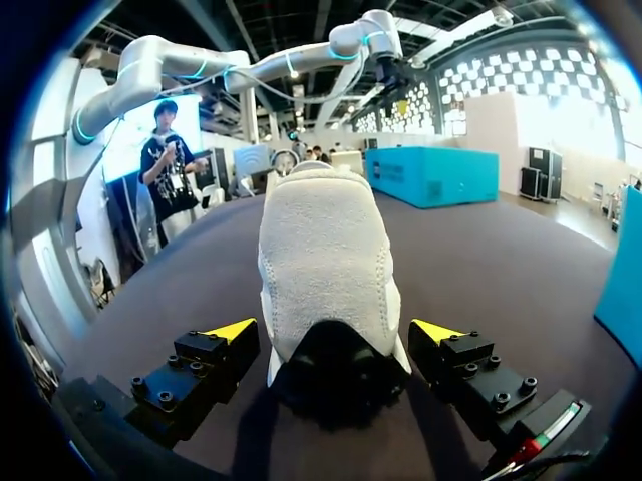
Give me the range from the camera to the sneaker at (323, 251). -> 6.4 cm
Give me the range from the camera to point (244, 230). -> 43.6 cm
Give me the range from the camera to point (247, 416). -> 9.2 cm
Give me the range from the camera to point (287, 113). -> 670.3 cm
